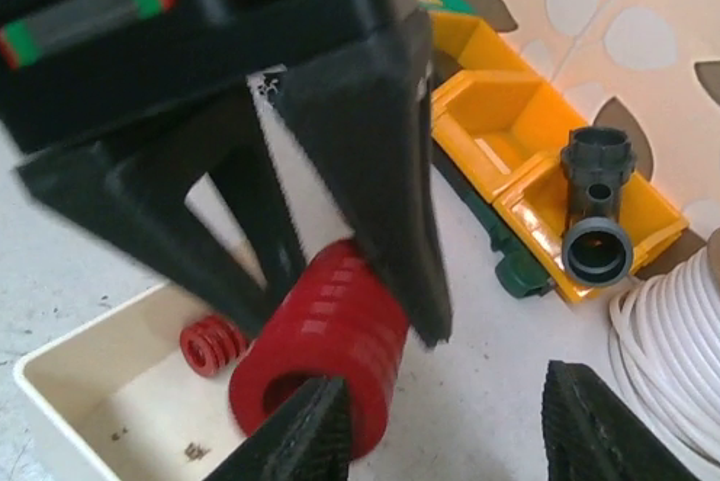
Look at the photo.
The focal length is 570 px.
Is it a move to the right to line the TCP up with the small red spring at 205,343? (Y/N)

N

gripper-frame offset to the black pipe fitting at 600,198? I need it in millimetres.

It's 135 millimetres right, 142 millimetres down and 364 millimetres forward in the gripper's frame.

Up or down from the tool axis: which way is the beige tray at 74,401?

In the end effector's frame, the vertical direction toward the beige tray at 74,401 is down.

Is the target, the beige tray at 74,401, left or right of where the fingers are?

Easy: left.

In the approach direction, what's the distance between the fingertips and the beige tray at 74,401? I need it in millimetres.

Around 117 millimetres forward.

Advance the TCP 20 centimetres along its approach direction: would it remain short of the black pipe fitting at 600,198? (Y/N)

Y

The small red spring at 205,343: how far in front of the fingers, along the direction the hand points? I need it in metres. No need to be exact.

About 0.16 metres along the axis.

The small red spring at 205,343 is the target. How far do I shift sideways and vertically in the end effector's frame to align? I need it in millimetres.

The alignment correction needed for the small red spring at 205,343 in the tool frame is 125 millimetres left and 129 millimetres down.

